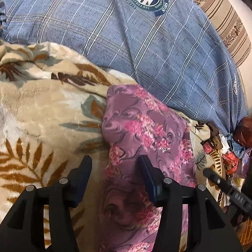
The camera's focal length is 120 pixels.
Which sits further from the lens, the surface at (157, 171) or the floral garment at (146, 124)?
the floral garment at (146, 124)
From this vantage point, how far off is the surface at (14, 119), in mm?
106 millimeters
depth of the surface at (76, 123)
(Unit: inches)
7 inches
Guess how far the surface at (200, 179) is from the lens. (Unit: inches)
11 inches
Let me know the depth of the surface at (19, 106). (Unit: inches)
5 inches
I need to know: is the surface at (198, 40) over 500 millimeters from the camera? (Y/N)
N
